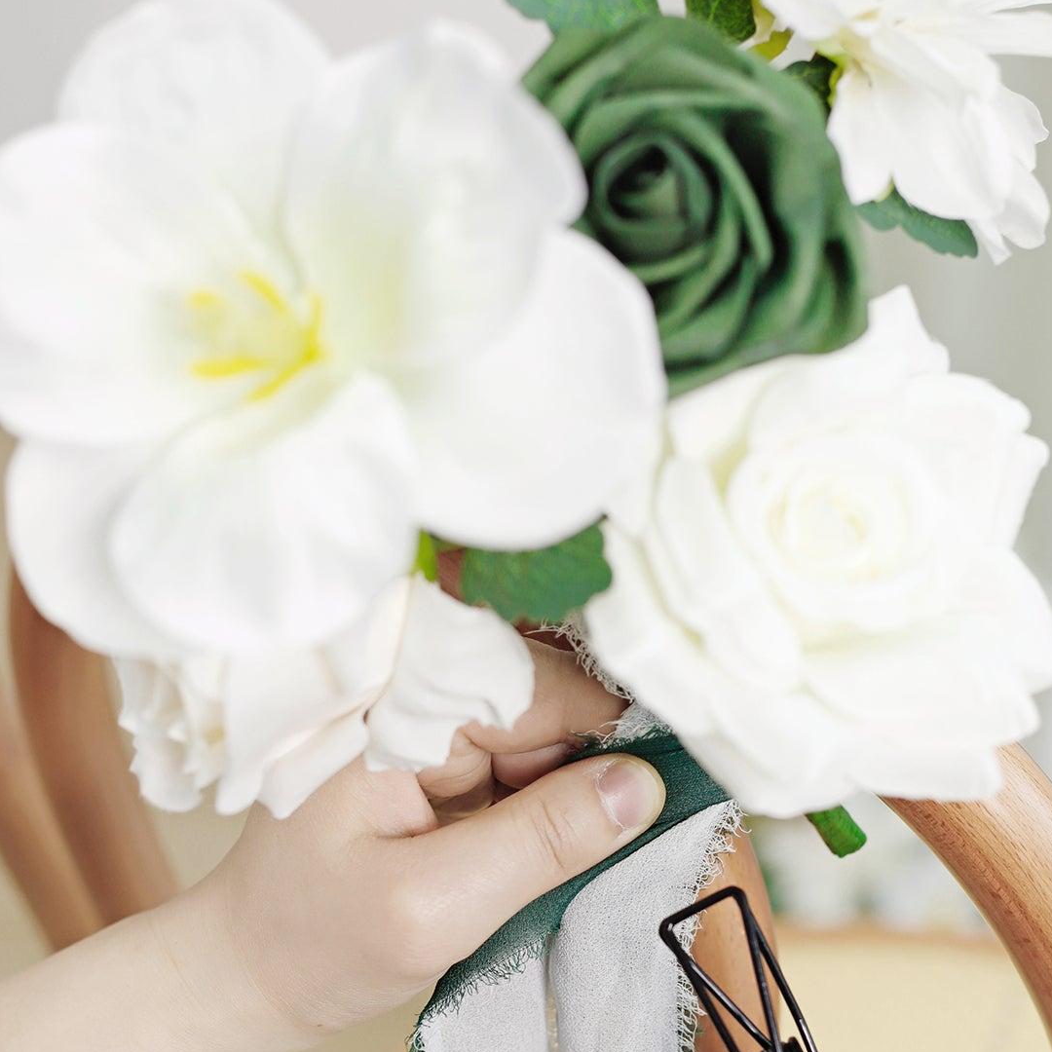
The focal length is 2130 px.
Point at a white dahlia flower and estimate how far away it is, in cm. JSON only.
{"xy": [892, 0], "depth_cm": 40.3}
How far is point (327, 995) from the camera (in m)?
0.532
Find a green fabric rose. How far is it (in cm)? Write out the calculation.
Position in the image: (708, 193)
Edge pixels: (603, 32), (817, 351)
Size in pixels = √((817 - 603)² + (351 - 32)²) = 384 px
Physical size ≈ 6.8 cm
Depth = focal length × physical size / size in pixels = 2130 × 6.8 / 384 = 37.7 cm
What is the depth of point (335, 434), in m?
0.345
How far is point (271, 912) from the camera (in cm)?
52.7
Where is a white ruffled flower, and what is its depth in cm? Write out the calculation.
Position in the image: (839, 578)
Edge pixels: (791, 814), (891, 293)
Size in pixels = √((891 - 791)² + (814 - 293)²) = 531 px
Physical size ≈ 9.4 cm
Depth = focal length × physical size / size in pixels = 2130 × 9.4 / 531 = 37.7 cm
